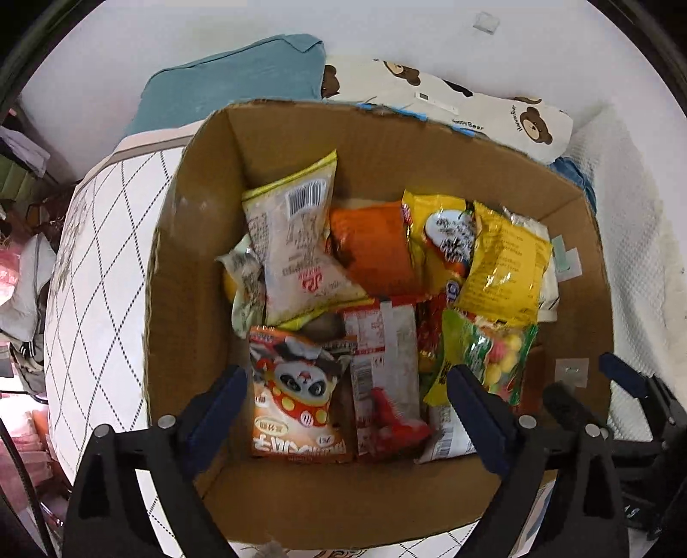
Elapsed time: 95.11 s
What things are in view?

In view are a cardboard box, assorted snack packets, a teal pillow, bear-print fabric, white fabric with a line pattern, and black gripper parts.

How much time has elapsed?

The elapsed time is 95.11 s.

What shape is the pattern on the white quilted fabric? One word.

Diamond

How far from the camera would you say the orange-and-white panda-print pouch at (296, 399) is, in inches?

approx. 6.6 inches

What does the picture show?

A wrist or gripper camera looks down into an open cardboard box of colourful snack packets, with black gripper fingers at the bottom and bedding around it.

Going by depth from the camera, is the surface at (197, 276) the nearer one relative to the surface at (400, 460)? Write 1 for yes and 0 for no.

1

How much is the distance from the small red wrapper at (395, 421) to the surface at (400, 460), in inches?

approx. 1.6 inches

